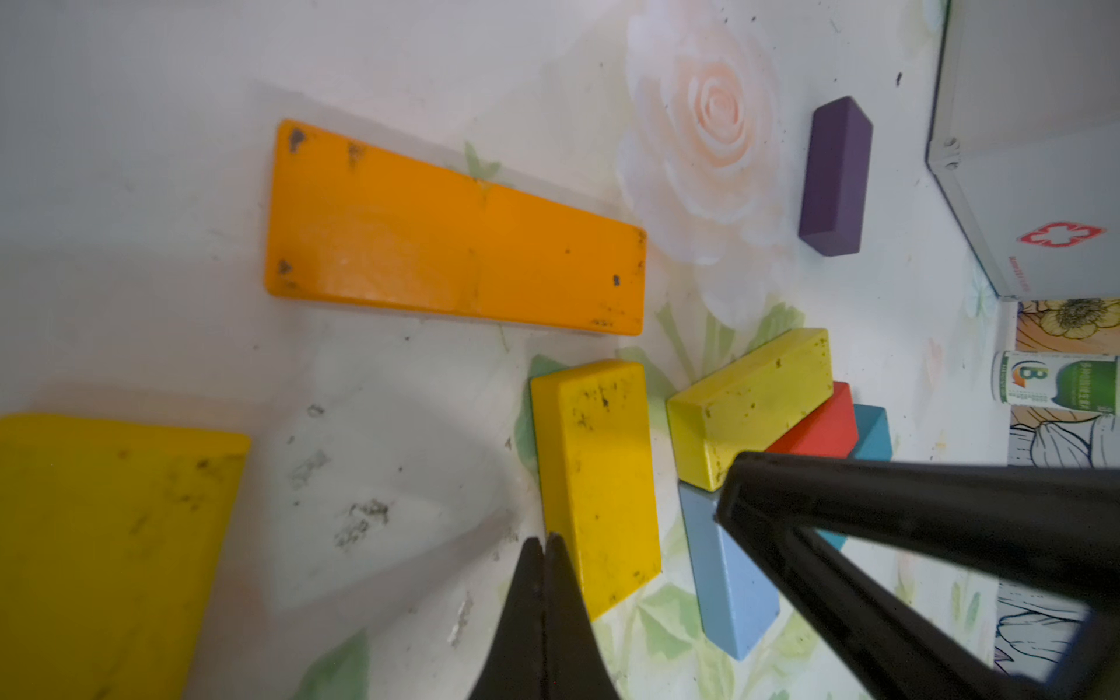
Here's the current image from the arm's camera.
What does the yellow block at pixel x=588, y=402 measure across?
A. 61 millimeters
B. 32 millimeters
B.
